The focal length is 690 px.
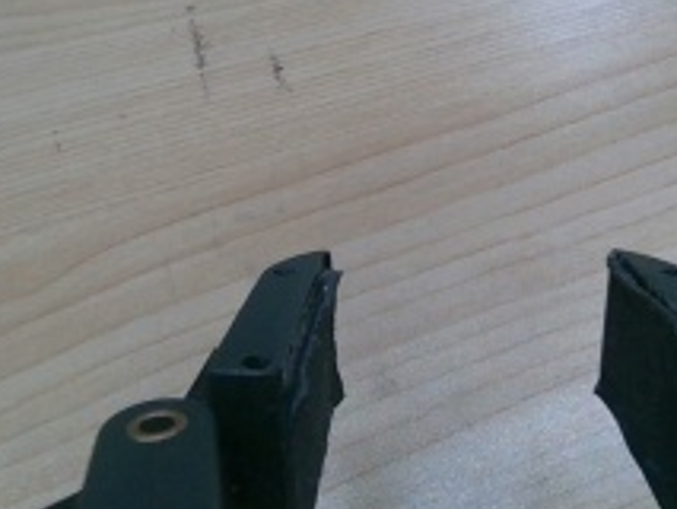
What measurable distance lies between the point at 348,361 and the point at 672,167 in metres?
0.095

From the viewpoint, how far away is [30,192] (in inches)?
7.45

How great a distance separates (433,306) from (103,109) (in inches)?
4.44

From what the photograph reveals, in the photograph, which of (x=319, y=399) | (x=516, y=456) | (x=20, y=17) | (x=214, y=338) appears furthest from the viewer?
(x=20, y=17)

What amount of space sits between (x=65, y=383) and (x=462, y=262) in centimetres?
9.3

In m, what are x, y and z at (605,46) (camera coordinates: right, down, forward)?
(0.076, -0.060, 0.192)

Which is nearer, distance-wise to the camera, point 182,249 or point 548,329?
point 548,329

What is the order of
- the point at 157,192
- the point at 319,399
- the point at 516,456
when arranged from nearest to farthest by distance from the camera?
the point at 319,399 → the point at 516,456 → the point at 157,192

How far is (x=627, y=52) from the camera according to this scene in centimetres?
19.0

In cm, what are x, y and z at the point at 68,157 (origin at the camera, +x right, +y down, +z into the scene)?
(-7.2, -2.6, 19.4)

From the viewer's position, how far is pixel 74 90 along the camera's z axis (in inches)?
8.20

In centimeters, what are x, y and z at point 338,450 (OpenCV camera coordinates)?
(0.0, 4.0, 14.0)

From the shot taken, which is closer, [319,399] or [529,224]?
[319,399]

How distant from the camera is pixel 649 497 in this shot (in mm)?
127

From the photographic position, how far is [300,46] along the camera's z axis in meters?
0.207

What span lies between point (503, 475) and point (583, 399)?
0.077 feet

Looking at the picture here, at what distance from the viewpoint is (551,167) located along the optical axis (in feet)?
0.563

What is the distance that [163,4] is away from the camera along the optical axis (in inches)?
8.86

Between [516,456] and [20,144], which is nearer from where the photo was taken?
[516,456]

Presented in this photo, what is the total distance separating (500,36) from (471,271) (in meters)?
0.080

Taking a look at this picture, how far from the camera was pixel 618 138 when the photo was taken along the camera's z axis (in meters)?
0.174

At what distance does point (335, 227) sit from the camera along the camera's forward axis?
0.170m

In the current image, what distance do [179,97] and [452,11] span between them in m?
0.085
